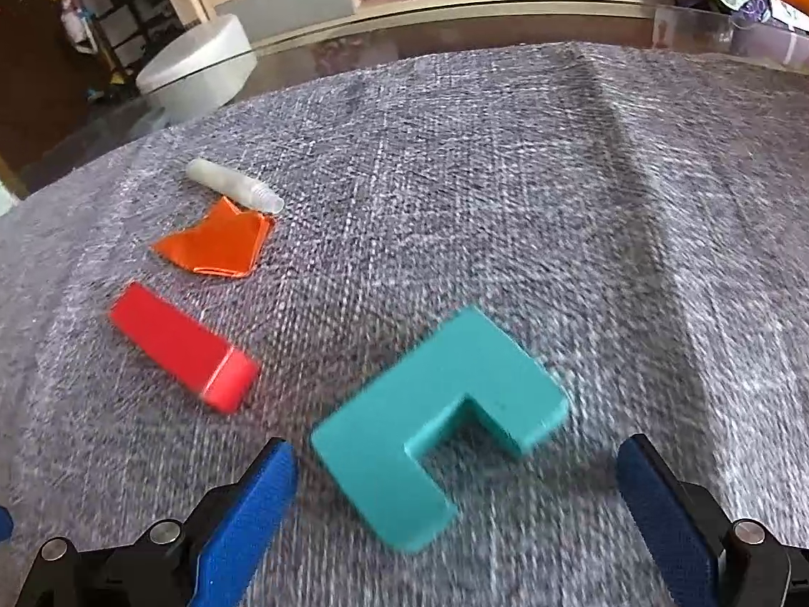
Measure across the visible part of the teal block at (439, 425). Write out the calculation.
Physical size ≈ 6.0 cm
Edges: (351, 504), (524, 350)
Size in the image = √((524 - 351)² + (504 - 350)²) = 232 px
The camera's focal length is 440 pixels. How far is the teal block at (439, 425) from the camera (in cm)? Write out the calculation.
Distance = focal length · physical size / size in the image = 440 · 6.0 / 232 = 11.4 cm
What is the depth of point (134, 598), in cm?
4.8
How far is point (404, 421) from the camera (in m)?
0.11
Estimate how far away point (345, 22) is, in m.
1.11
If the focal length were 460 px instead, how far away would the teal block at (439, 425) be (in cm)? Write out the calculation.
Distance = focal length · physical size / size in the image = 460 · 6.0 / 232 = 11.9 cm
